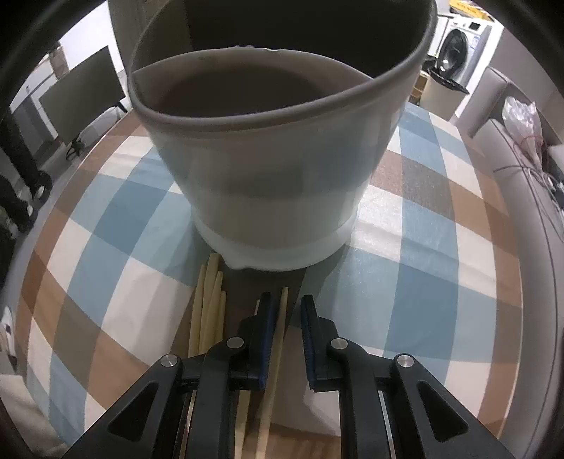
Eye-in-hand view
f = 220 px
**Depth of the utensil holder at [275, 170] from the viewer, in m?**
0.056 meters.

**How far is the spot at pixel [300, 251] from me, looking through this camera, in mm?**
117 millimeters.

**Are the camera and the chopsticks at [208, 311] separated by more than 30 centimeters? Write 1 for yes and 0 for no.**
0

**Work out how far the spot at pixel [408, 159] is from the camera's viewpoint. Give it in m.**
0.195 meters.

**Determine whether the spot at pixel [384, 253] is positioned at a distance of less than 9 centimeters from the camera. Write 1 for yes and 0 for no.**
0

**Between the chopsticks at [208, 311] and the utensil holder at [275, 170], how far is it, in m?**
0.100 meters.

